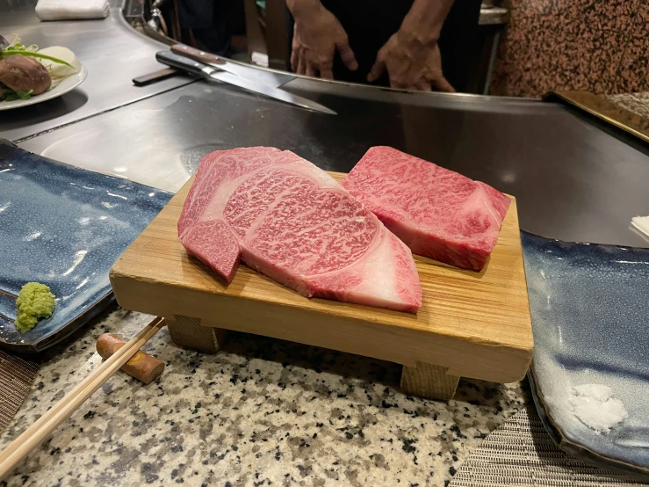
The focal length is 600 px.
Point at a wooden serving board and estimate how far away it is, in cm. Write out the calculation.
Position in the image: (276, 310)
Edge pixels: (111, 279), (529, 331)
Span in the image = √((529 - 111)² + (331 - 279)²) = 421 px
Physical span ≈ 25.0 cm
Depth = focal length · physical span / span in the image = 600 · 25.0 / 421 = 35.6 cm
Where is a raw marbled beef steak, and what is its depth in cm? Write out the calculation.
Position in the image: (294, 229)
Edge pixels: (192, 185), (421, 287)
Span in the image = √((421 - 192)² + (287 - 185)²) = 251 px
Physical span ≈ 15.6 cm
Depth = focal length · physical span / span in the image = 600 · 15.6 / 251 = 37.3 cm
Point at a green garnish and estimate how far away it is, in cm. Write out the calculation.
Position in the image: (33, 305)
Edge pixels: (20, 330), (44, 284)
Span in the image = √((44 - 20)² + (330 - 284)²) = 52 px
Physical span ≈ 3.4 cm
Depth = focal length · physical span / span in the image = 600 · 3.4 / 52 = 39.2 cm
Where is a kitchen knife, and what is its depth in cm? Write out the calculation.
Position in the image: (236, 81)
Edge pixels: (155, 54), (335, 112)
Span in the image = √((335 - 155)² + (112 - 54)²) = 189 px
Physical span ≈ 23.1 cm
Depth = focal length · physical span / span in the image = 600 · 23.1 / 189 = 73.3 cm
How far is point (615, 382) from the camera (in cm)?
36.3
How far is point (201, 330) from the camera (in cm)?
38.7
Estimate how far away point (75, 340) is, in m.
0.401
